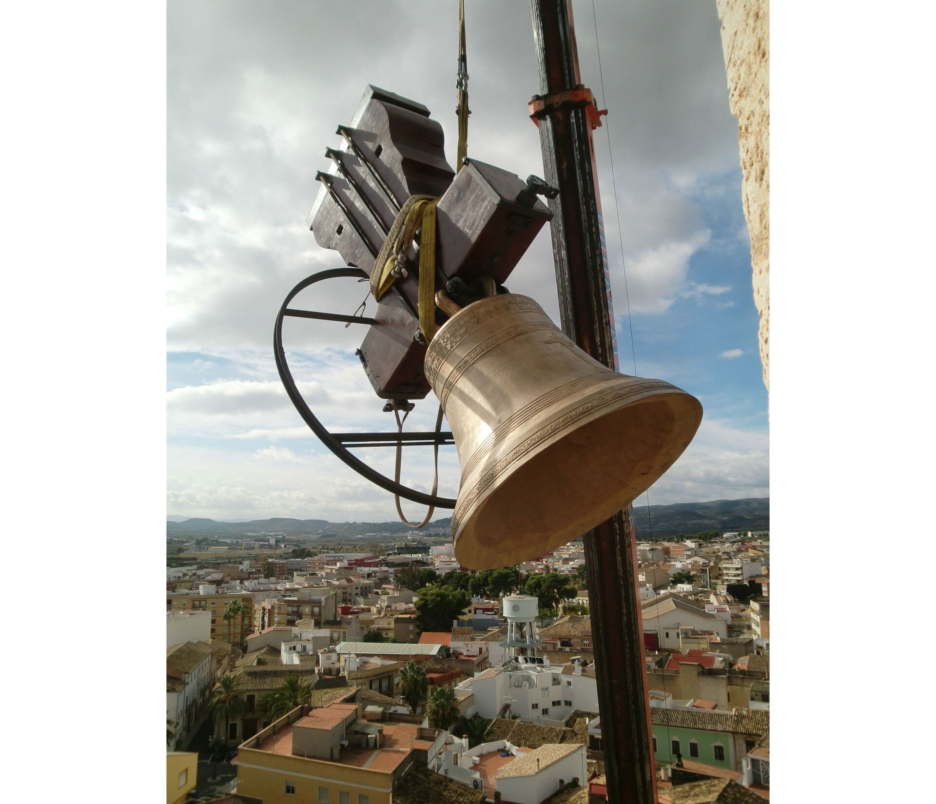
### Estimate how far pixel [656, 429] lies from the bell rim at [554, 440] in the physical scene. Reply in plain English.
A straight line from the bell rim at [554, 440] to pixel [656, 429] would be 0.57m long.

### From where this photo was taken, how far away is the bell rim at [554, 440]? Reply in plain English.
The bell rim at [554, 440] appears at a camera distance of 2.69m.

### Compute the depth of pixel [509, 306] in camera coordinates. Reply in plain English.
From where the picture was taken, pixel [509, 306] is about 3.22m away.

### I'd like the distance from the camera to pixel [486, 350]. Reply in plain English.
The estimated depth of pixel [486, 350] from the camera is 3.11m.

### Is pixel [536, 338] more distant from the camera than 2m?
yes

